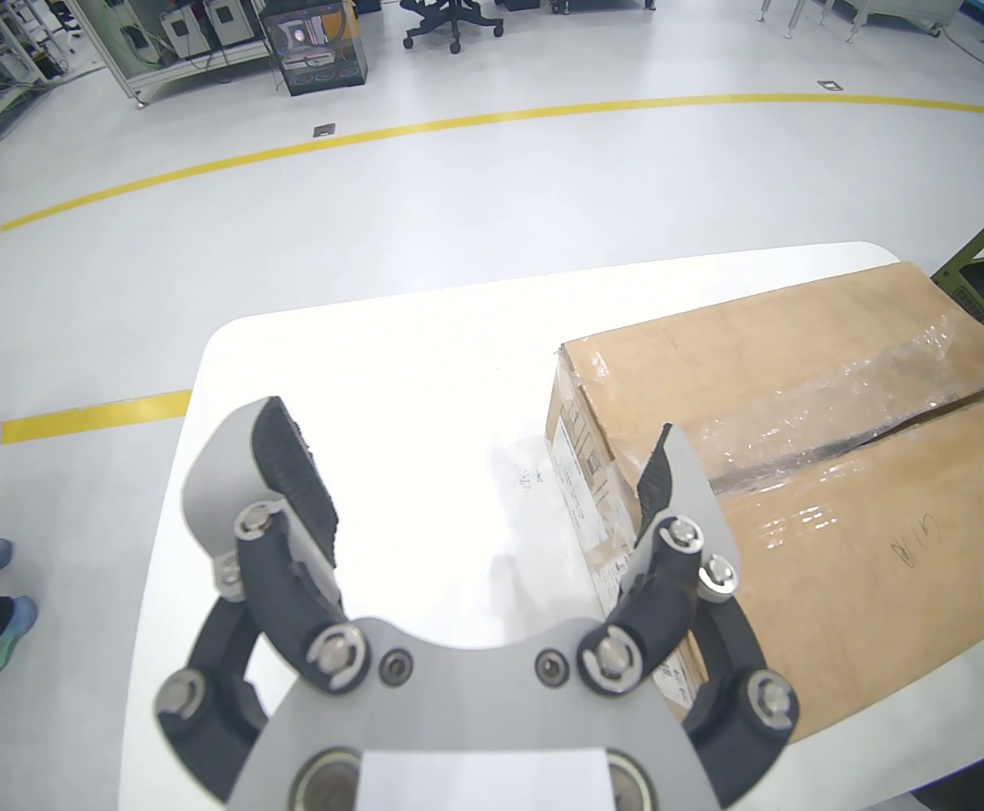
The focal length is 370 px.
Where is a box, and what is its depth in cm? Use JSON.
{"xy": [828, 406], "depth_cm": 21.8}
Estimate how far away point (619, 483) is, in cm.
21.2
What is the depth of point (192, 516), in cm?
8.2
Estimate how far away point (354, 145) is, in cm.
178.0
